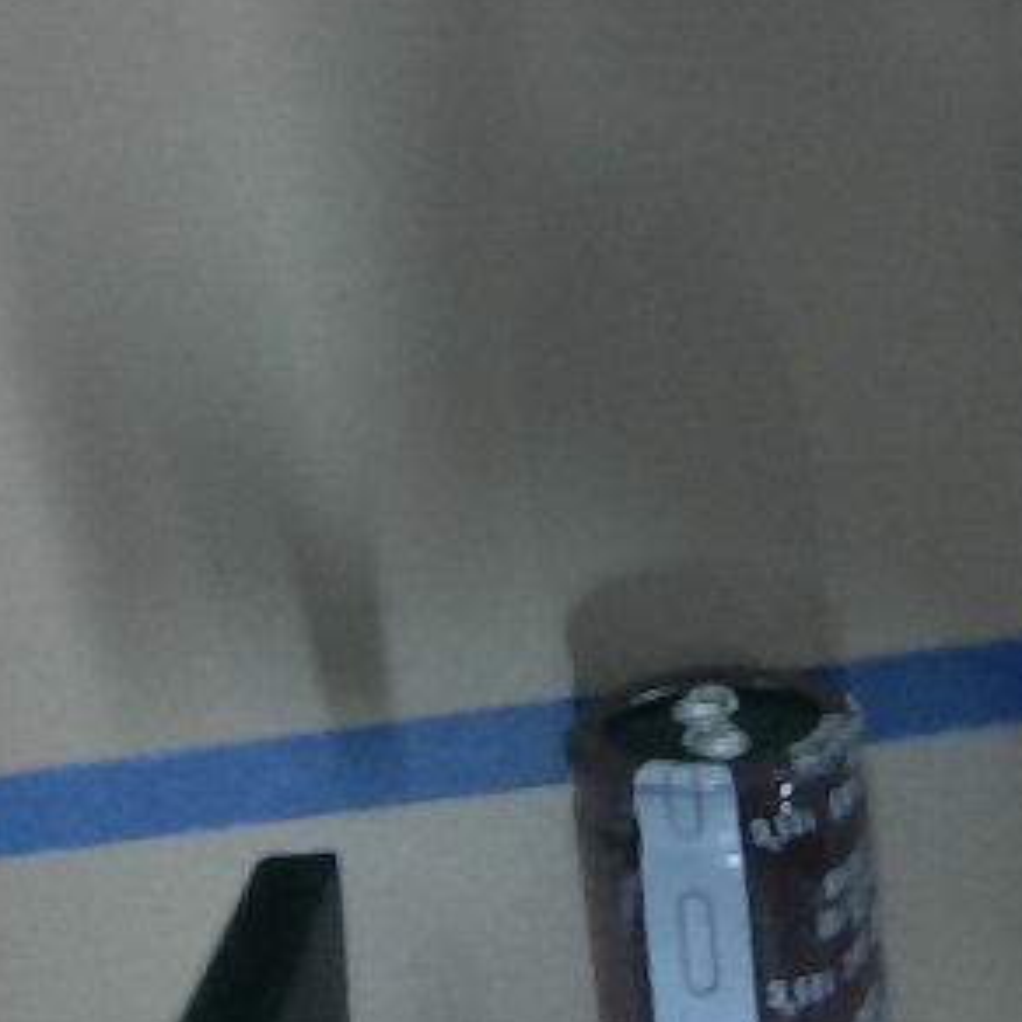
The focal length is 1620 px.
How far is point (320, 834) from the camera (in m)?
0.191
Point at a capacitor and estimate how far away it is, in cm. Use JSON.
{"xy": [715, 778], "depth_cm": 16.9}
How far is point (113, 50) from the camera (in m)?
0.179
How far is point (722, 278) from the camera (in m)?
0.179
